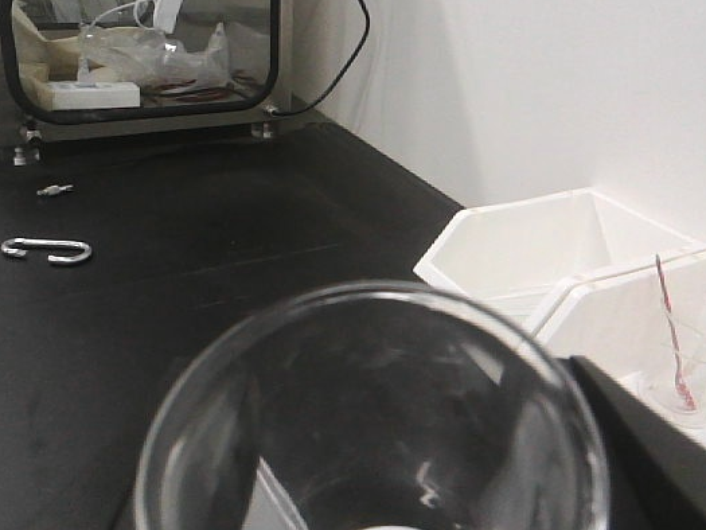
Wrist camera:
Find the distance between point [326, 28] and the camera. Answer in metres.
1.23 metres
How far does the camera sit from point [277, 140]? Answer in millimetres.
1166 millimetres
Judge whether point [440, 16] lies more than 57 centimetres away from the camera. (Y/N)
Y
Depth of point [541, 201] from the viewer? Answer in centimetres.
71 centimetres
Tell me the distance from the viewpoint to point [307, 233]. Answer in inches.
34 inches
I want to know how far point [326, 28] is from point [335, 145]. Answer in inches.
10 inches
